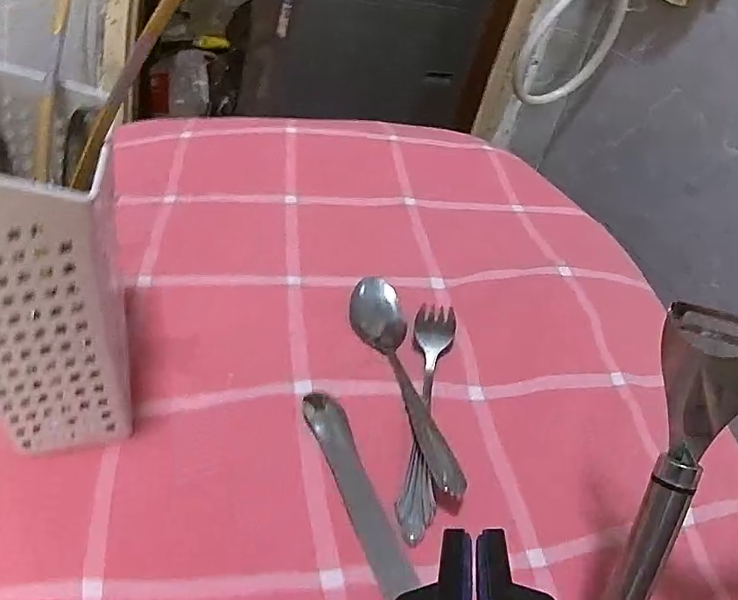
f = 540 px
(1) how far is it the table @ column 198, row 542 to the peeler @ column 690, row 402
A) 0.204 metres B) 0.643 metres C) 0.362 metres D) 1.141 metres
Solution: A
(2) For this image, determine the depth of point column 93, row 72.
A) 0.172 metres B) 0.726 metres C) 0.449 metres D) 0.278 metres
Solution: B
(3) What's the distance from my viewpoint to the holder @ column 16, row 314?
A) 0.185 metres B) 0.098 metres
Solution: A
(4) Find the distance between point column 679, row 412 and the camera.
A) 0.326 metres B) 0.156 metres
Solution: B
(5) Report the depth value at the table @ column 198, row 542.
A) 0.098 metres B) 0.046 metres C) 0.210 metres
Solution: C
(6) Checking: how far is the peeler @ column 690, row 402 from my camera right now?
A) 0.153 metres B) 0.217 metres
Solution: A
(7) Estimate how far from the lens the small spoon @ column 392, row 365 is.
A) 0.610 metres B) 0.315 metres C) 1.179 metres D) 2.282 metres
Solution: B
